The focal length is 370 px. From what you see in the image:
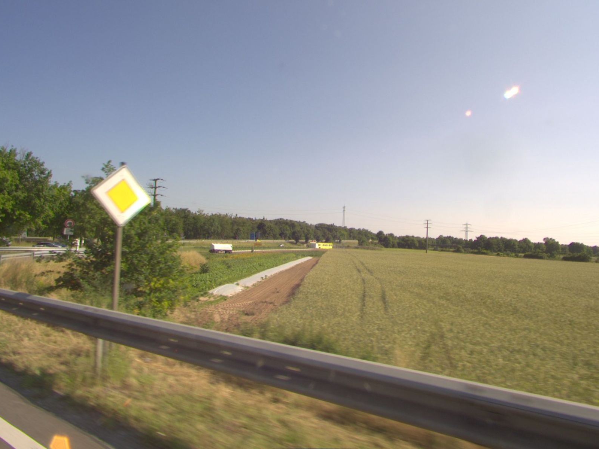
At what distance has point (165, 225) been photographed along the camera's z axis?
13.1 m

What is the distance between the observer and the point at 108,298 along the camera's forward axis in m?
10.3

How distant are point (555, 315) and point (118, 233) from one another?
21.6 meters

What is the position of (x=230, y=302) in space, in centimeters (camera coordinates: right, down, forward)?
(-486, 533, 2627)

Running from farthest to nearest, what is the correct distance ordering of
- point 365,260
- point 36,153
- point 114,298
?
point 365,260 > point 36,153 > point 114,298

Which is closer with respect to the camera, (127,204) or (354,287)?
(127,204)

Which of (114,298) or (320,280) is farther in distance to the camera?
(320,280)

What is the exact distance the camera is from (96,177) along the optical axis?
40.5 ft

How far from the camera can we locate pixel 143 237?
1247 cm

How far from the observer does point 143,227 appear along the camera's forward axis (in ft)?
40.7

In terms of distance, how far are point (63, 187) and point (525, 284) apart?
48.2 metres

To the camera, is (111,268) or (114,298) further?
(111,268)

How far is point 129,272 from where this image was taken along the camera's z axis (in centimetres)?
1196

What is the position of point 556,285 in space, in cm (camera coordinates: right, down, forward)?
(2543, 578, 3531)

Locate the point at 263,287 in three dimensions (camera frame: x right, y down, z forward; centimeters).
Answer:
(-336, 577, 3484)

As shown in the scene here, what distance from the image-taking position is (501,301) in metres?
23.2

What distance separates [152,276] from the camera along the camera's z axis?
1352 centimetres

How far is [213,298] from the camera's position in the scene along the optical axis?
2744 centimetres

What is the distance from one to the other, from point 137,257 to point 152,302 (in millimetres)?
1879

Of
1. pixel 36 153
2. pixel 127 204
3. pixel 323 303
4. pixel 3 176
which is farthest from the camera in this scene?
pixel 36 153

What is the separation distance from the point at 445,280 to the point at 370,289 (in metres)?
13.4

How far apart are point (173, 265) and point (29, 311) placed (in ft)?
24.3

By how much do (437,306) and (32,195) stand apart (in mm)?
37059
